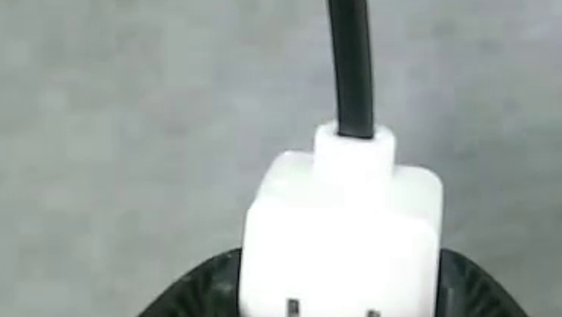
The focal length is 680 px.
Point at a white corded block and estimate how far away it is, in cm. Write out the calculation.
Location: (343, 235)
Edge pixels: (240, 287), (433, 305)
Span in the image = √((433 - 240)² + (305 - 287)²) = 194 px
Real span ≈ 3.3 cm
Depth = focal length · real span / span in the image = 680 · 3.3 / 194 = 11.6 cm
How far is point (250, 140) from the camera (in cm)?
19.6
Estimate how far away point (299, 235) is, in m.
0.113
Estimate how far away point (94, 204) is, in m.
0.192
